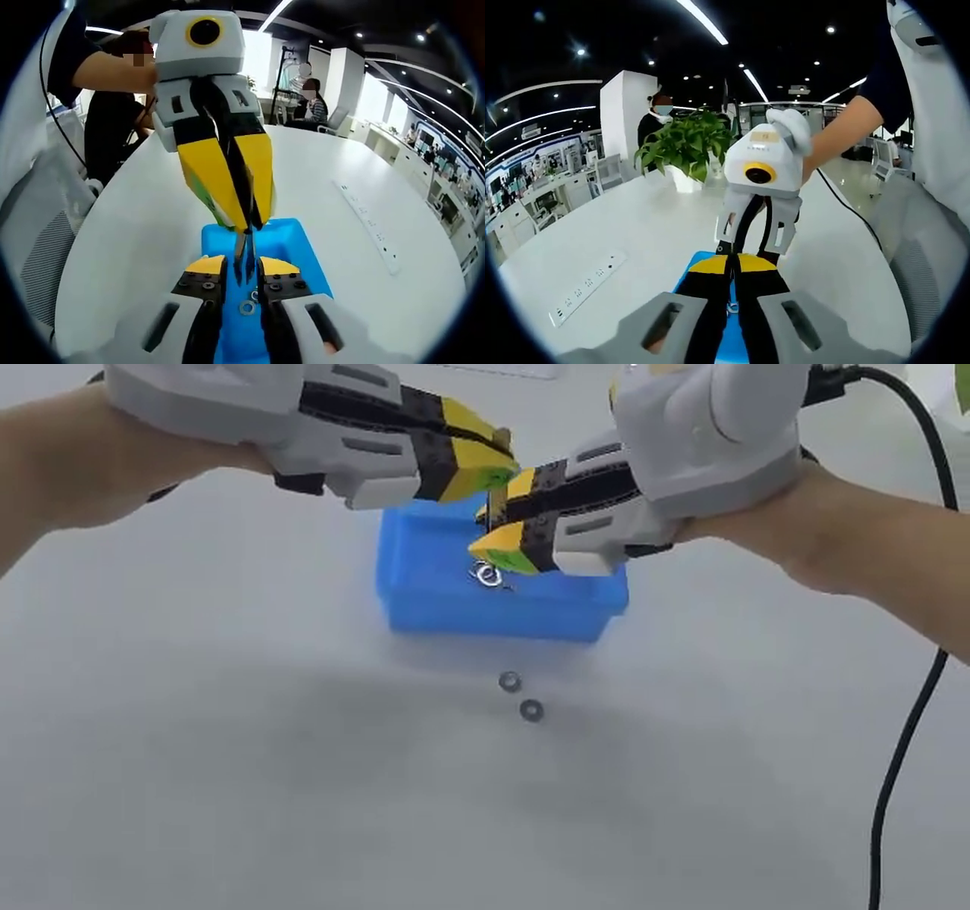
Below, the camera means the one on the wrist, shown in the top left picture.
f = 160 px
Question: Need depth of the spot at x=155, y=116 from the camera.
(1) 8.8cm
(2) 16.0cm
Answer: 1

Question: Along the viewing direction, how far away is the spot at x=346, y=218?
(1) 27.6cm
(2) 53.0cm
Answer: 1

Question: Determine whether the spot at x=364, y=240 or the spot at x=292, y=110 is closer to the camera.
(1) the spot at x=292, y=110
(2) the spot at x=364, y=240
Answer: 2

